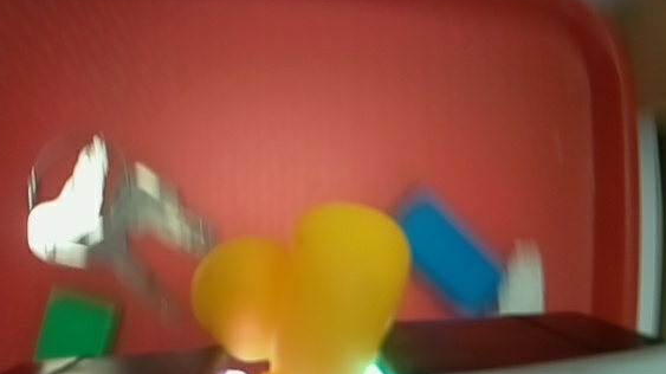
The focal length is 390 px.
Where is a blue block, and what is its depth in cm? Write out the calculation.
Pixel: (461, 272)
Edge pixels: (401, 210), (495, 304)
Apparent size = √((495 − 401)² + (304 − 210)²) = 133 px
True size ≈ 7.2 cm
Distance from the camera = focal length × true size ÷ apparent size = 390 × 7.2 ÷ 133 = 21.1 cm
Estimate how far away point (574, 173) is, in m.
0.222
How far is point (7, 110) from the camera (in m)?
0.186
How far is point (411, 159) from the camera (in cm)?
21.1
